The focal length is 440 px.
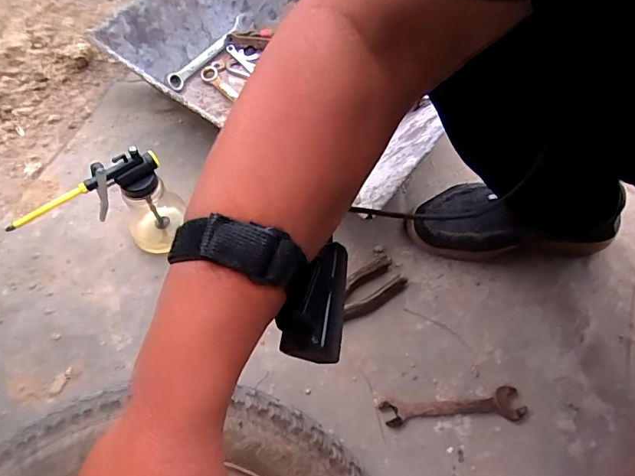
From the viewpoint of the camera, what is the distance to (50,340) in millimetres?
489

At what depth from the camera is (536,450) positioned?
1.649 feet

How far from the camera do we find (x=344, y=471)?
0.394 metres

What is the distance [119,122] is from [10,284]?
0.282 metres

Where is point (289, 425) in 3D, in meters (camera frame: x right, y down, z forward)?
(-0.027, 0.171, 0.398)

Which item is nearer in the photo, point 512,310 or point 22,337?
point 22,337

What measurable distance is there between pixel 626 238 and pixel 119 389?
672 mm

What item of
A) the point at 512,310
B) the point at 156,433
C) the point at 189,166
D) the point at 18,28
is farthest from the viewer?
the point at 18,28

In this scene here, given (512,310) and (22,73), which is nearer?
(512,310)

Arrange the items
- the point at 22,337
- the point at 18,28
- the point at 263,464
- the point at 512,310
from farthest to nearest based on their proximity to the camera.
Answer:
1. the point at 18,28
2. the point at 512,310
3. the point at 22,337
4. the point at 263,464

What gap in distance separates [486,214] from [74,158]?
584 millimetres

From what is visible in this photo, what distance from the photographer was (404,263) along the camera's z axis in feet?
1.927

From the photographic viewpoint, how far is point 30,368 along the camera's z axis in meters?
0.474

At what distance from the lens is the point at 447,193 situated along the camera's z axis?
606 mm

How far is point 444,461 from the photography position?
19.24 inches

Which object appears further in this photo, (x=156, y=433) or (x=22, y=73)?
(x=22, y=73)

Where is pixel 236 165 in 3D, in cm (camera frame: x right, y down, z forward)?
(-4.1, -3.7, 21.8)

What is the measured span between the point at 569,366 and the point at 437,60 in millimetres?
483

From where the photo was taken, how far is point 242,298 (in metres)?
0.206

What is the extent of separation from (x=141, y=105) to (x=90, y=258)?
0.260 m

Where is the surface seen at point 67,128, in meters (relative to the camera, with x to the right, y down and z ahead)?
(-0.384, -0.167, 0.645)

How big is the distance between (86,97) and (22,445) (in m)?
0.538

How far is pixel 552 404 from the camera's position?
529 mm
